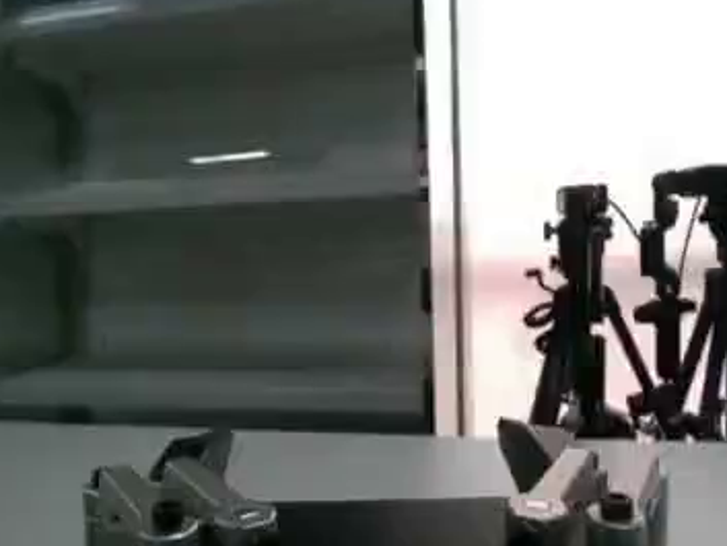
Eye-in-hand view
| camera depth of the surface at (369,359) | 1.4 meters |
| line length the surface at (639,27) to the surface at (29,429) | 1.4 meters |
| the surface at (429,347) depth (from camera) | 1.0 meters |
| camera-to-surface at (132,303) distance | 1.6 meters |
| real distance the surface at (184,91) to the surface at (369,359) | 0.8 meters |
